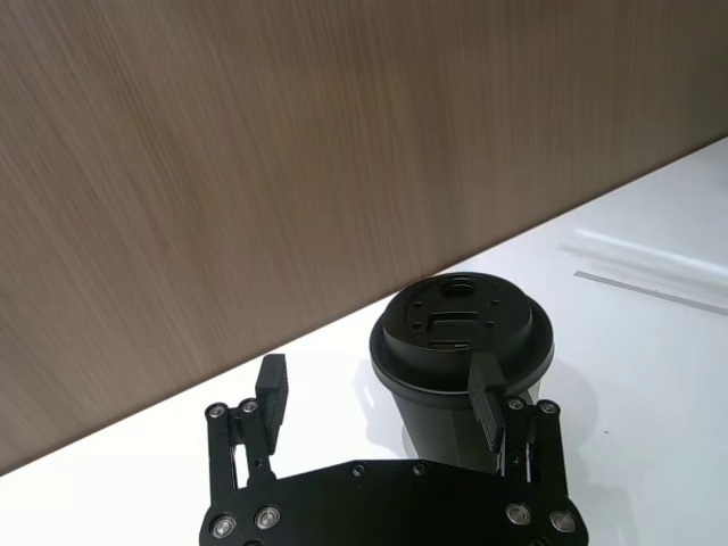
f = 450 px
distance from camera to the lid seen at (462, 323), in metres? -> ~0.20 metres.
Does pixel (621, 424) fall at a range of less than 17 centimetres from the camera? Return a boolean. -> False
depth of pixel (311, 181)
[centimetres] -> ~36 centimetres.
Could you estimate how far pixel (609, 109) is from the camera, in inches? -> ~19 inches.
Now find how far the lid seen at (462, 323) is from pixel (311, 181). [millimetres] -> ~203 millimetres.
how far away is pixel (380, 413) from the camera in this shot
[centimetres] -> ~31 centimetres.
